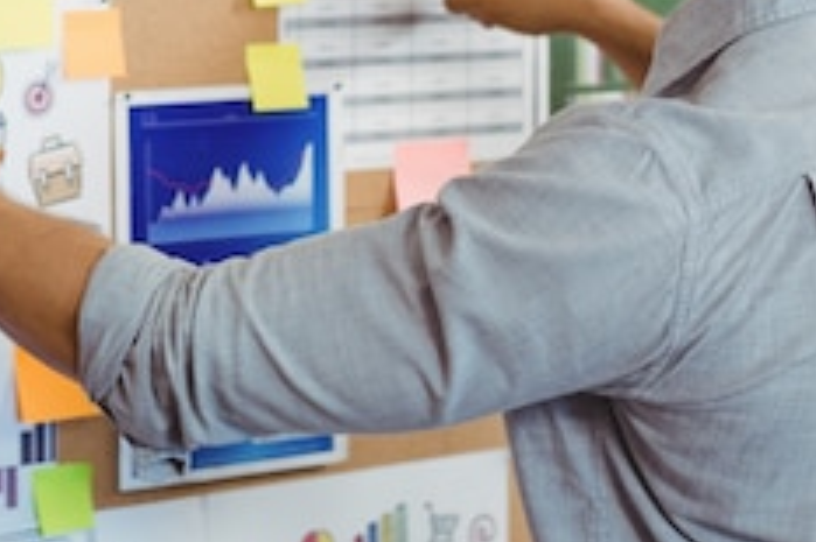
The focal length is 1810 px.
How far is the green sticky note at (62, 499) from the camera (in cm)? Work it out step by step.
Opposite edges: (61, 463), (61, 536)
Real size ~ 6.6 cm
Apparent size = 536 - 463 = 73 px
Depth = focal length * real size / apparent size = 1810 * 6.6 / 73 = 163.6 cm
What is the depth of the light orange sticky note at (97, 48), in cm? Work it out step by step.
Opposite edges: (93, 8), (93, 79)
Real size ~ 6.4 cm
Apparent size = 79 - 8 = 71 px
Depth = focal length * real size / apparent size = 1810 * 6.4 / 71 = 163.2 cm
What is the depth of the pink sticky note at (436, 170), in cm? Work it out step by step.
Opposite edges: (392, 166), (472, 166)
Real size ~ 7.8 cm
Apparent size = 472 - 392 = 80 px
Depth = focal length * real size / apparent size = 1810 * 7.8 / 80 = 176.5 cm
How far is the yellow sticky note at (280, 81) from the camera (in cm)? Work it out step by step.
Opposite edges: (275, 41), (275, 112)
Real size ~ 6.7 cm
Apparent size = 112 - 41 = 71 px
Depth = focal length * real size / apparent size = 1810 * 6.7 / 71 = 170.8 cm
